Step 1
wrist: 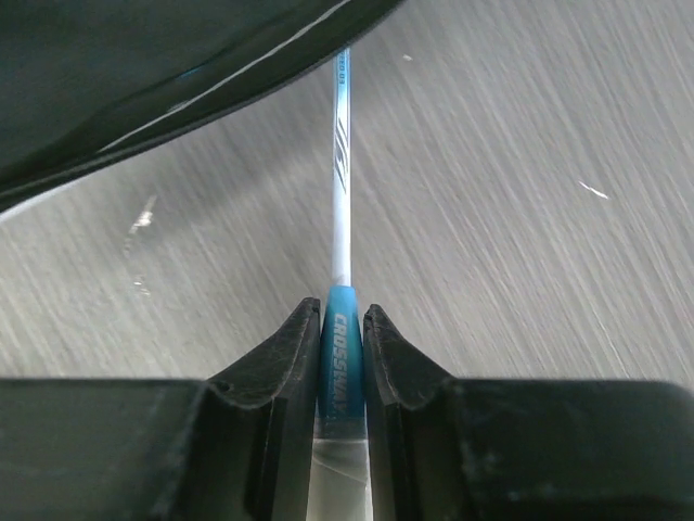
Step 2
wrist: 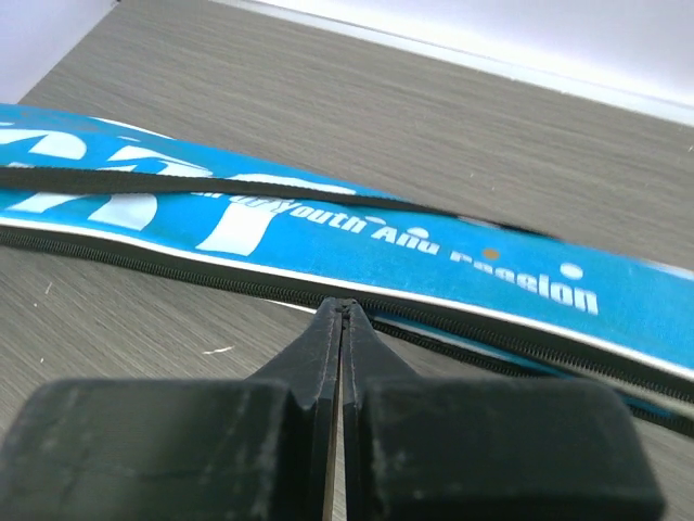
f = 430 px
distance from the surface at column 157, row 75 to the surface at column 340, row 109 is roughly 23.1 cm
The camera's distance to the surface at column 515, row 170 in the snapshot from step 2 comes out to 33.7 cm.
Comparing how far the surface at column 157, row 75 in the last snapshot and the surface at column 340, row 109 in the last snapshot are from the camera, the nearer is the surface at column 340, row 109 in the last snapshot.
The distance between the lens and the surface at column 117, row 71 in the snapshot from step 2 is 49.3 cm.
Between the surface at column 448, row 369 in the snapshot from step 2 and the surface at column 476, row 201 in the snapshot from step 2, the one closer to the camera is the surface at column 448, row 369 in the snapshot from step 2.
